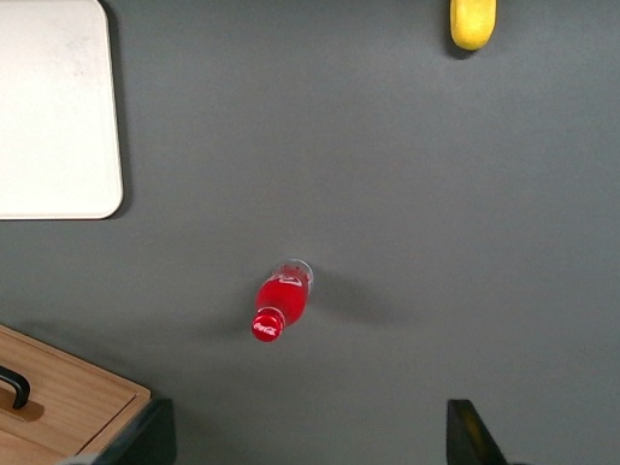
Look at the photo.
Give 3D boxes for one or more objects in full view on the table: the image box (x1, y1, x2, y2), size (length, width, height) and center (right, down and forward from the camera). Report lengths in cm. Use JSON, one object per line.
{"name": "red Coca-Cola bottle", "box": [252, 259, 313, 342], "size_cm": [5.0, 4.4, 18.4], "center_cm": [-2.6, 6.5, 52.0]}

